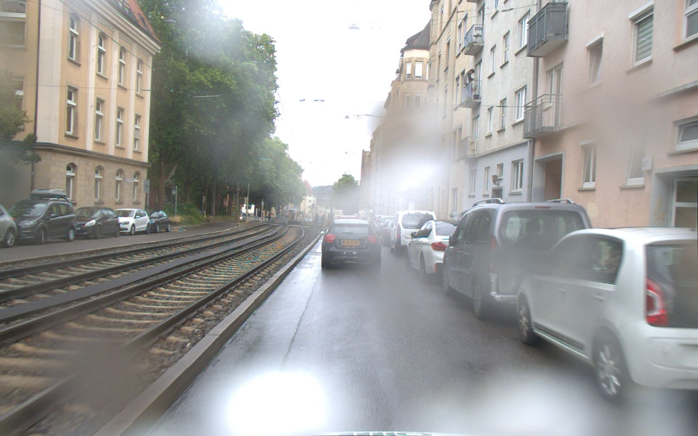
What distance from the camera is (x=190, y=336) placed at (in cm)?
730

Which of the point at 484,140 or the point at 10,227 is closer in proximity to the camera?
the point at 10,227

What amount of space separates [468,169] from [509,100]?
7.92 metres

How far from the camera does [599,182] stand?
16.0 metres

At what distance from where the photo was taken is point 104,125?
1559 inches

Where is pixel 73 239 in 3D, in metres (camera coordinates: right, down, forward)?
(-12.06, 1.02, 25.17)

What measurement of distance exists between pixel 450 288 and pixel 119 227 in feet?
76.2

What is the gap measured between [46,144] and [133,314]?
2740 cm

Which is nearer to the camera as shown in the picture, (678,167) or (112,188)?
(678,167)

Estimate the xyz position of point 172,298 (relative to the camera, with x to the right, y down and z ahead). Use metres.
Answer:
(-3.33, 1.46, 10.72)

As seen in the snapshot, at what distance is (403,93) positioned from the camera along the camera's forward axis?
63.7 meters

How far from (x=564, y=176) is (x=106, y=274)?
13411mm

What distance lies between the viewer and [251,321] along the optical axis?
8.50 m

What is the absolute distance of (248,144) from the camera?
5960 cm

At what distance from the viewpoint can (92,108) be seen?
3712 centimetres

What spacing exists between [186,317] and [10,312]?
2.35 metres

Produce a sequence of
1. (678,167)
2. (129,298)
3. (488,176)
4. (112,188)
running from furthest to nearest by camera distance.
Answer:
1. (112,188)
2. (488,176)
3. (678,167)
4. (129,298)

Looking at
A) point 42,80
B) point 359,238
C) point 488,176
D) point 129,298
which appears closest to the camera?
point 129,298

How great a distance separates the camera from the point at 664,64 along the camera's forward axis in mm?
12979

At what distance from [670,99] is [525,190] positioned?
9.81 m

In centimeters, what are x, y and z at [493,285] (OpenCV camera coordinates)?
(205, 100, 868)

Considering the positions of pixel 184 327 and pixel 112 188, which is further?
pixel 112 188

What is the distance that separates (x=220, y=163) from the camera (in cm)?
7253
